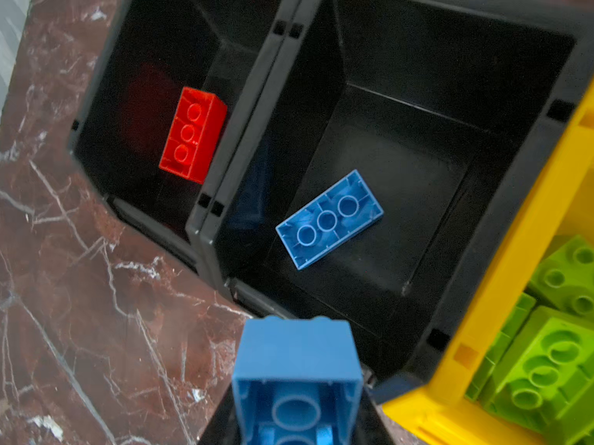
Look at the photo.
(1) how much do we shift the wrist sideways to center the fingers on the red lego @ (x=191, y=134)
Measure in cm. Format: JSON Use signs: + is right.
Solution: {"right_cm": -8.4}
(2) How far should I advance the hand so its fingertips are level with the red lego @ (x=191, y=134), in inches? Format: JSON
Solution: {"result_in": 6.3}
